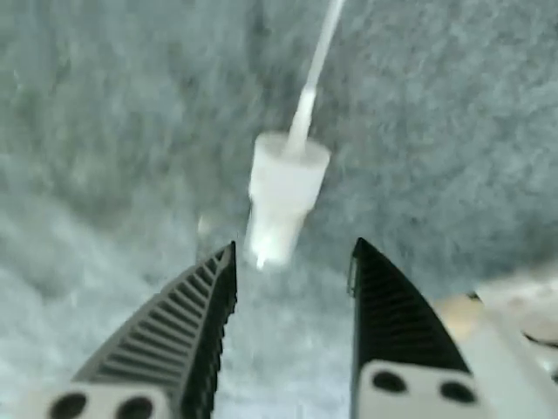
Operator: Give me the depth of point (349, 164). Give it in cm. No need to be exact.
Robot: about 14 centimetres
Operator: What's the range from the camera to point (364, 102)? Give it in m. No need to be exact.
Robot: about 0.13 metres
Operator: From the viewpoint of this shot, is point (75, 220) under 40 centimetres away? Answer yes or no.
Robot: yes
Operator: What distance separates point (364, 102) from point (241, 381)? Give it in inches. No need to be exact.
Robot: about 5 inches
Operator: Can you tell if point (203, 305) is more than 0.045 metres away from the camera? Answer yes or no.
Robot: yes
